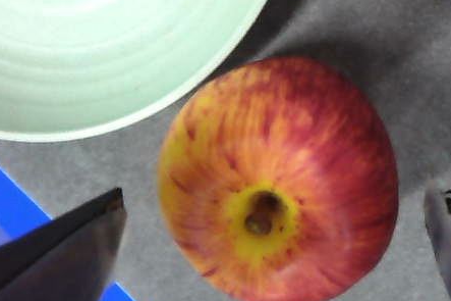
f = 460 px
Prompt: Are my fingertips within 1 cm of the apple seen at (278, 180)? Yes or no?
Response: No

